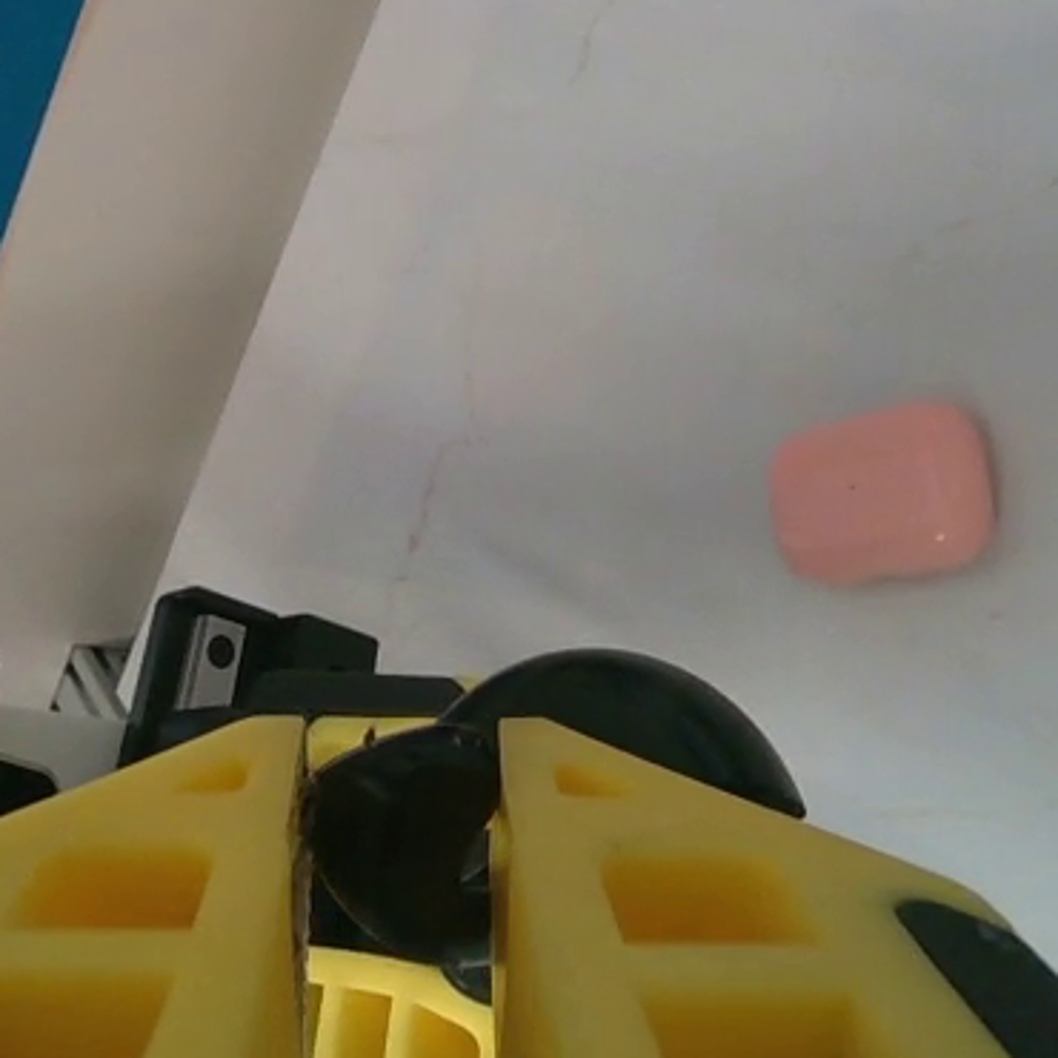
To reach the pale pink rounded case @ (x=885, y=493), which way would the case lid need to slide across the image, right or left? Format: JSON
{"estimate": "right"}
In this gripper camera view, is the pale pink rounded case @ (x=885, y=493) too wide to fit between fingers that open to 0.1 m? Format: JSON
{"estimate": false}
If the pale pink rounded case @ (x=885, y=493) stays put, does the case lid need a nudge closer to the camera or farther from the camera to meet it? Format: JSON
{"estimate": "farther"}
